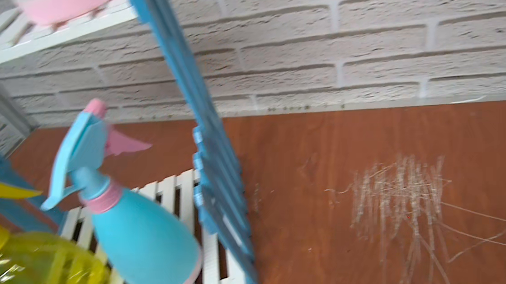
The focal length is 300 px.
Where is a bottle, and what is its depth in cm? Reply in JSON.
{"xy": [150, 246], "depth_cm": 31.8}
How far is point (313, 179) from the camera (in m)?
0.466
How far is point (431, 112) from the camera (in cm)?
51.0
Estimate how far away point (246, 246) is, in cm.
35.9
